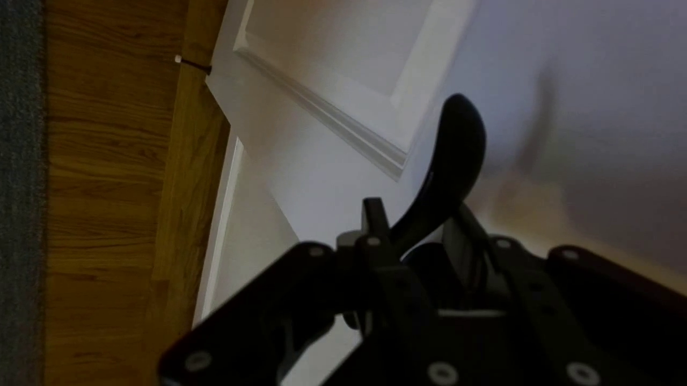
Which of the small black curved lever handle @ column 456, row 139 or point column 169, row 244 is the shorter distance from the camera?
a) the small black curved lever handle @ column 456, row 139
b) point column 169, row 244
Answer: a
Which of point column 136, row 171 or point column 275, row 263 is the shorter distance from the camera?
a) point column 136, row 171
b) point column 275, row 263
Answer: b
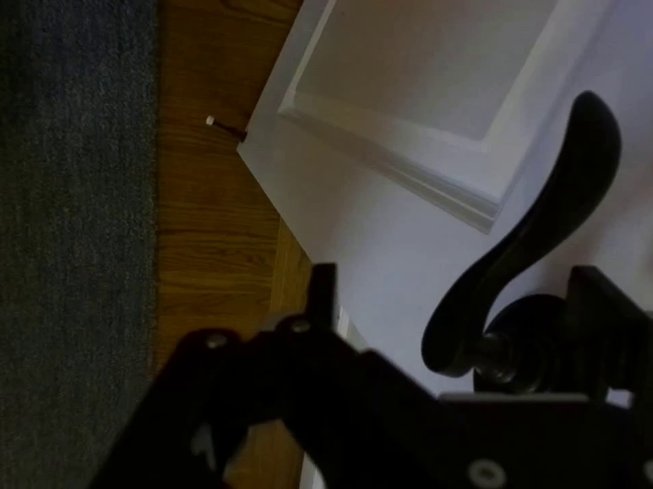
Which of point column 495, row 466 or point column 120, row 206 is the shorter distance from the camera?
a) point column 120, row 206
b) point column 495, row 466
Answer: b
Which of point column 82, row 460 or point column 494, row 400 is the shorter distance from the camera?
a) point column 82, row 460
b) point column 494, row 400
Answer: b
